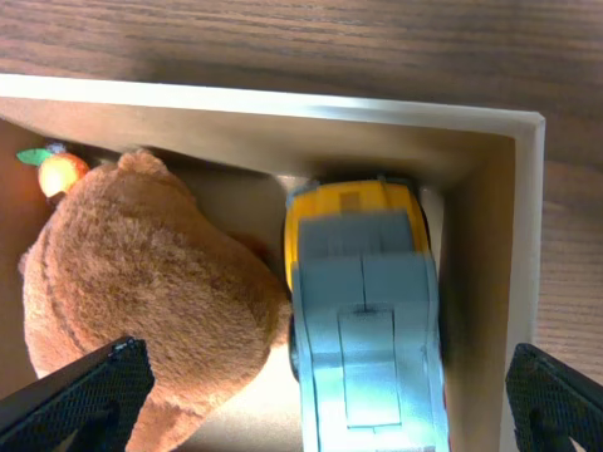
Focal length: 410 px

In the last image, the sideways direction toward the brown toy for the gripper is left.
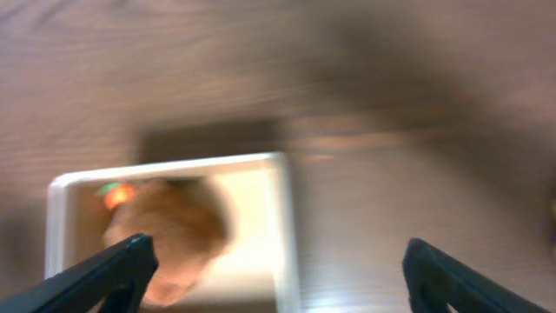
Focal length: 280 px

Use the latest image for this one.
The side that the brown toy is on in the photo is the left.
